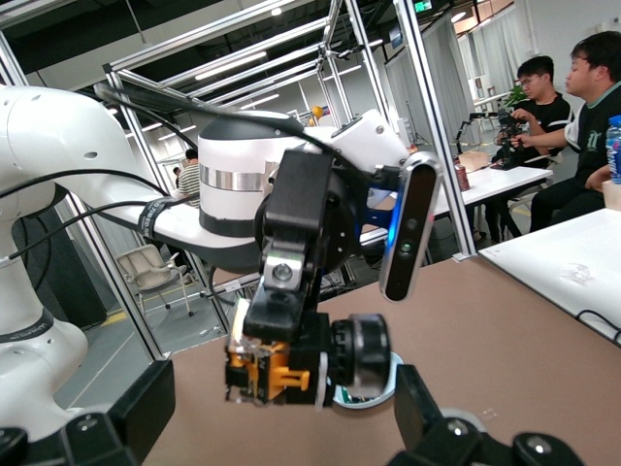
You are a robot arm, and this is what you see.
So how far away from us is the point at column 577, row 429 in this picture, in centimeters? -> About 58.0 cm.
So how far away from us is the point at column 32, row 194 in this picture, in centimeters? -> About 46.1 cm.
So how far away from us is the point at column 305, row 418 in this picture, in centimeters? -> About 80.5 cm.
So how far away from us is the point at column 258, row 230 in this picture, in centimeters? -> About 30.3 cm.
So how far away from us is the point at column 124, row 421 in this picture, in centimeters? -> About 11.2 cm.
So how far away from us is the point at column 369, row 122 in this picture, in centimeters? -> About 29.0 cm.
